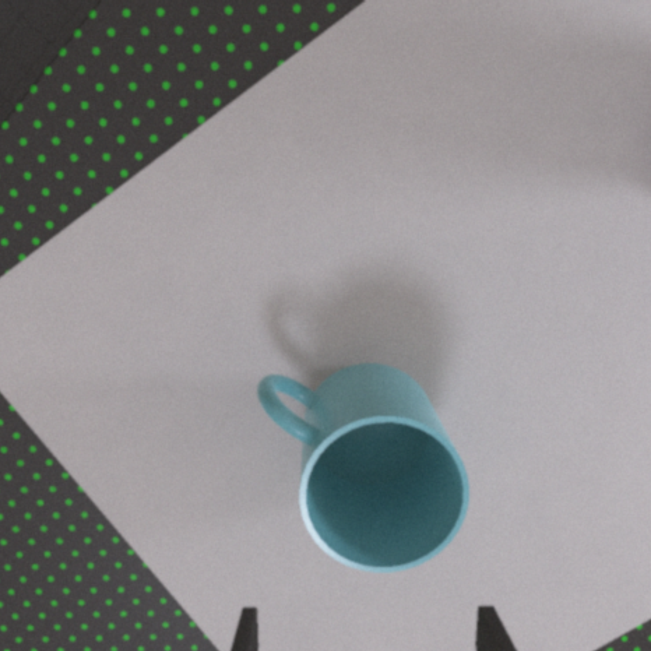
Question: What is the fingertip distance to the mug?
Answer: From the end effector fingertips to the mug it is 298 mm.

Question: Project the fingertip-to-point at (305, 324) vector onto the approach axis: how long is it?
Answer: Looking down the gripper's axis, the fingertips are behind the point at (305, 324) by 290 mm.

Question: What's the remaining forward stroke to the point at (570, 380)?
Answer: Along where the gripper points, the separation between its tips and the point at (570, 380) is 289 mm.

Question: teleop check: sideways distance from claw to the point at (570, 380)?
Answer: Laterally, the point at (570, 380) lies away from the gripper tips by 148 mm right.

Question: The gripper should point straight at the point at (305, 324). How far must it move in each in-plane direction?
Answer: In the plane perpendicular to the gripper's axis, the tool must move to align with the point at (305, 324) by 18 mm left and 2 mm up.

